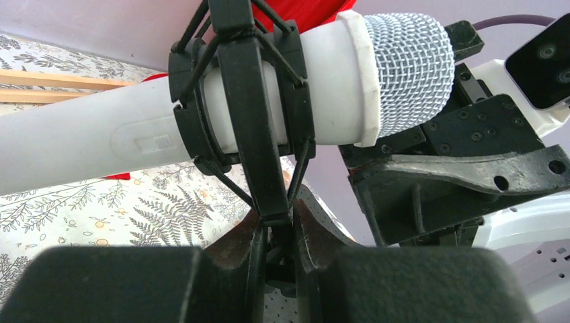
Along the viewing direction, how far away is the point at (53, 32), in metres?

0.497 m

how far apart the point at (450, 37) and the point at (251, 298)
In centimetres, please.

18.2 cm

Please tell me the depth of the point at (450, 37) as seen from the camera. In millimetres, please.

169 mm

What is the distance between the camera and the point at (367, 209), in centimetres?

11.5 cm

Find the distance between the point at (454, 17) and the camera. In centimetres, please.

65.9 cm

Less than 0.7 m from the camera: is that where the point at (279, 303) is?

yes

